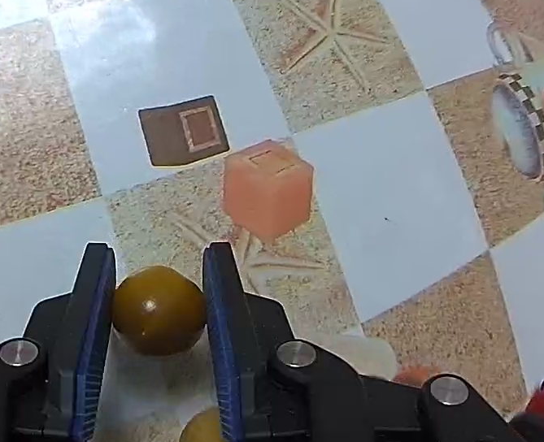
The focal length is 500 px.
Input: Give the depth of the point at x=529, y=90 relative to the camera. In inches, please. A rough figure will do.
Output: 8 inches
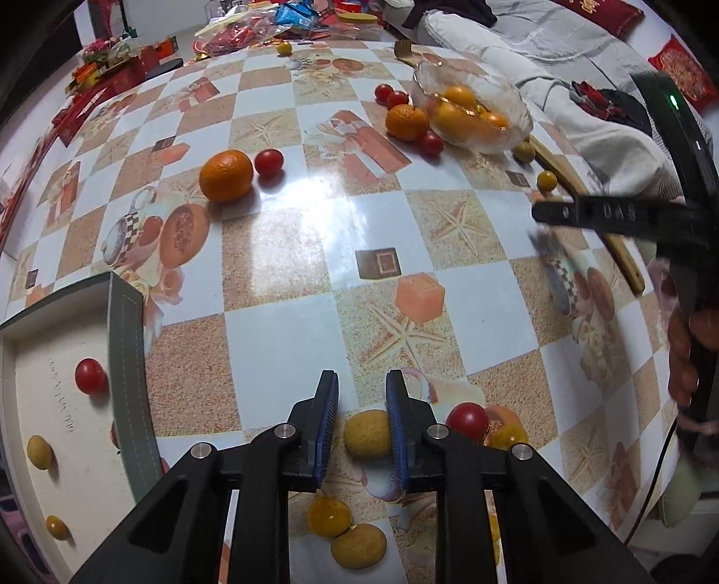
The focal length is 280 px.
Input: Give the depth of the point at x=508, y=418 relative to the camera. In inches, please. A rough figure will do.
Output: 6 inches
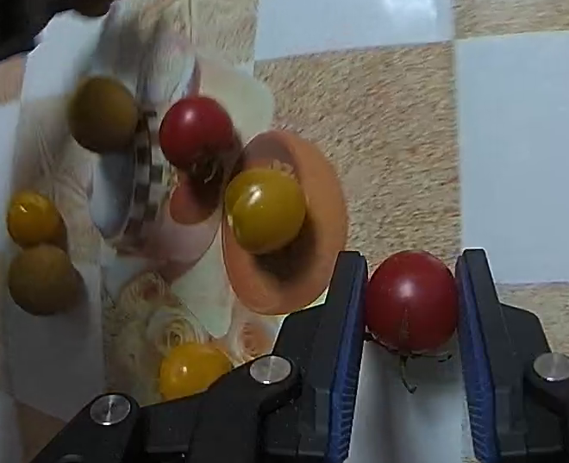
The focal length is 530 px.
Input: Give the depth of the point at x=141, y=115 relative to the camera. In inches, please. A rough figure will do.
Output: 7 inches
